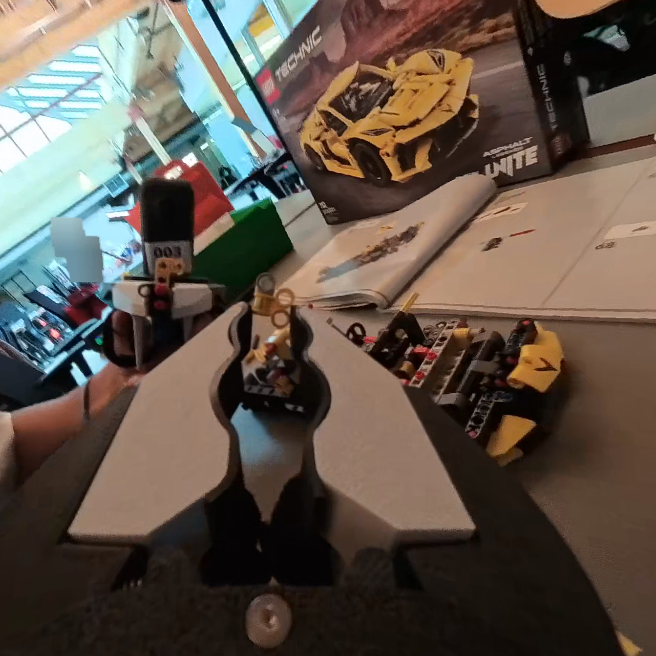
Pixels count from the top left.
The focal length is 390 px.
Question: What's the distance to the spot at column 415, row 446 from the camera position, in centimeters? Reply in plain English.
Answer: Relative to the camera, the spot at column 415, row 446 sits at a depth of 8.1 centimeters.

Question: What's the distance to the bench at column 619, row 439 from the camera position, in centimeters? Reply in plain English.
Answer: Relative to the camera, the bench at column 619, row 439 sits at a depth of 18.1 centimeters.

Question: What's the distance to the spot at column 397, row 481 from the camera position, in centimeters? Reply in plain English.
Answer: Relative to the camera, the spot at column 397, row 481 sits at a depth of 7.3 centimeters.

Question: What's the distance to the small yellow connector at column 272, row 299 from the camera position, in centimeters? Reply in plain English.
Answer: Relative to the camera, the small yellow connector at column 272, row 299 sits at a depth of 14.9 centimeters.

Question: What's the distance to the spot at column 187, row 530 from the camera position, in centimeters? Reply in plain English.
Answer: Relative to the camera, the spot at column 187, row 530 sits at a depth of 6.2 centimeters.

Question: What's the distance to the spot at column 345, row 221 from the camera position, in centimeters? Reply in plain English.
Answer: Relative to the camera, the spot at column 345, row 221 sits at a depth of 68.9 centimeters.

